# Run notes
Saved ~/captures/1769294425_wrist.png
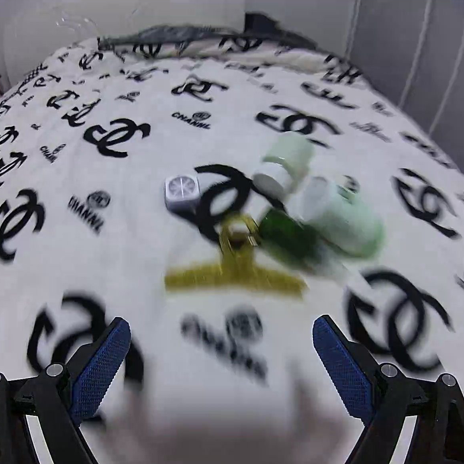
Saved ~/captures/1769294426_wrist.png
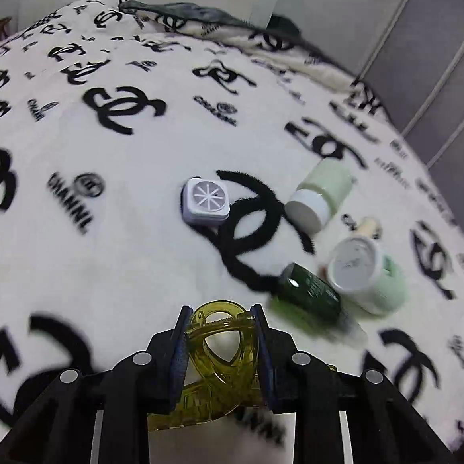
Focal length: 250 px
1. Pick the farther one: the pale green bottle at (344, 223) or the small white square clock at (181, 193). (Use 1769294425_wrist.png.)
The small white square clock.
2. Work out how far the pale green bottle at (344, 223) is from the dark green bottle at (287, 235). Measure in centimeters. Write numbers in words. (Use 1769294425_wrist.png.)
Five centimetres.
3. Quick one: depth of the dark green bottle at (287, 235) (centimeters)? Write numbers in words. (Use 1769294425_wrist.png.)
Nineteen centimetres.
